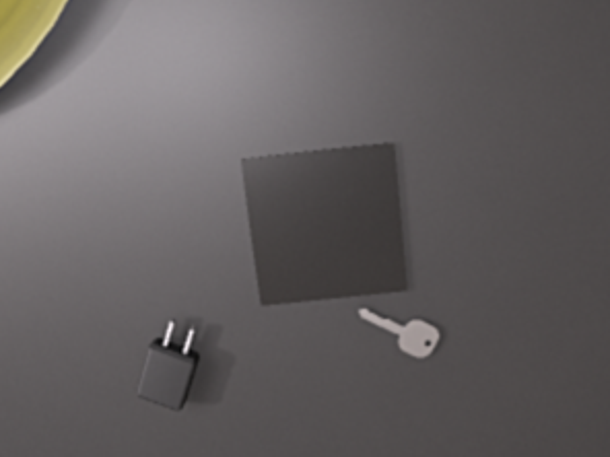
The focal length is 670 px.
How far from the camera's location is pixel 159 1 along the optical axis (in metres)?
0.363

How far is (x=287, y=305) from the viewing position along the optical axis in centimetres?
39.2

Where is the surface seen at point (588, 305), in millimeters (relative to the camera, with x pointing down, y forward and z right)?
(45, 382, 172)

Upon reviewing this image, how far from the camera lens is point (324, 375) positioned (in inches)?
15.73

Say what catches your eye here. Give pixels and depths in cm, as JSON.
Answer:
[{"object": "tile", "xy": [326, 223], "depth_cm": 37.9}, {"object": "charger", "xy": [167, 371], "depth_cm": 38.7}, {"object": "key", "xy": [407, 332], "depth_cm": 38.7}]

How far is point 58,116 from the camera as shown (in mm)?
379

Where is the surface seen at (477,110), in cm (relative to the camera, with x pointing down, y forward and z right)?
(-6.7, 36.5, 9.5)

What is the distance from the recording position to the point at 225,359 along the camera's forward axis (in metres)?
0.401

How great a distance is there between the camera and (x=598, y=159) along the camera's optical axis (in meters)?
0.365

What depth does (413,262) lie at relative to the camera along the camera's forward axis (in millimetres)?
383

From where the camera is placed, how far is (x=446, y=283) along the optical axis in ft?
1.261
